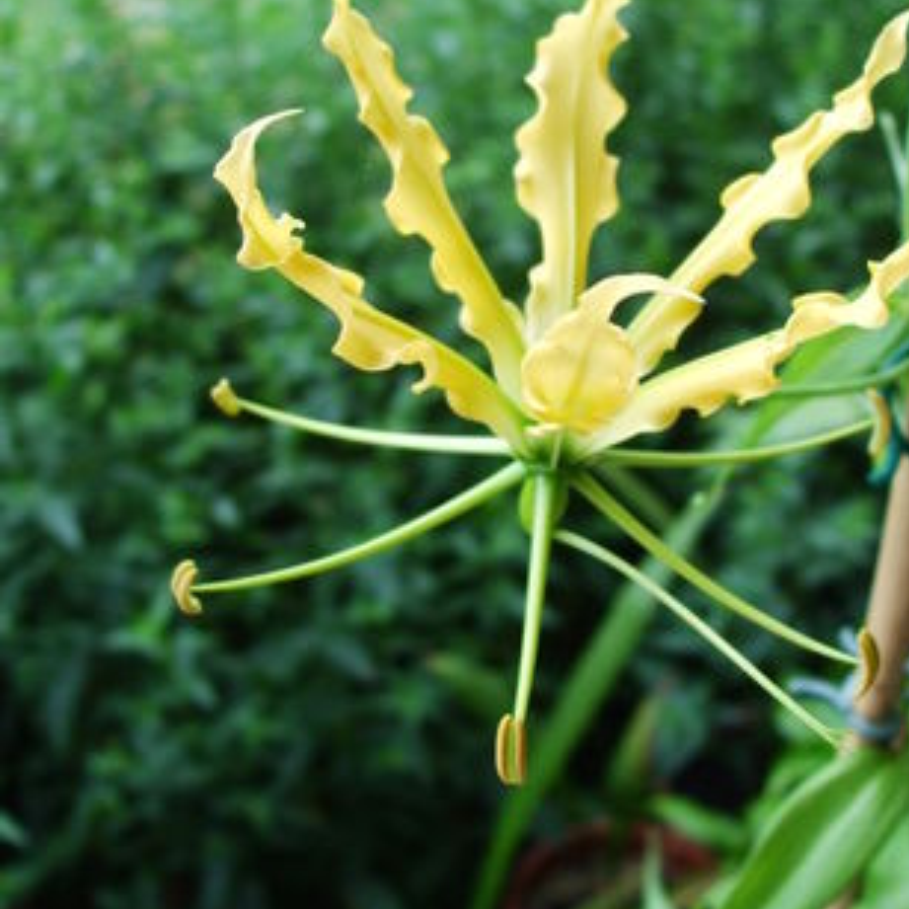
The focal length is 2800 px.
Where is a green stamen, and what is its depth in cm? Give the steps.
Pixel: (377, 543)
Edge pixels: (196, 596), (522, 475)
Size in the image = sqrt((522 - 196)**2 + (596 - 475)**2) = 348 px
Physical size ~ 5.5 cm
Depth = focal length * physical size / size in the image = 2800 * 5.5 / 348 = 44.3 cm
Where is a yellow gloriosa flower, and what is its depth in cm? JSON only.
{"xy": [561, 315], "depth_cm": 46.6}
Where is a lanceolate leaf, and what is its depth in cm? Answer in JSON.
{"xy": [780, 889], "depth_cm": 50.3}
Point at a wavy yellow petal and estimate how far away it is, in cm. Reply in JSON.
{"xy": [572, 137], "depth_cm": 45.1}
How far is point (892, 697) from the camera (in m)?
0.518
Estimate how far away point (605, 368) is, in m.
0.426
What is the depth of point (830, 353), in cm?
51.7
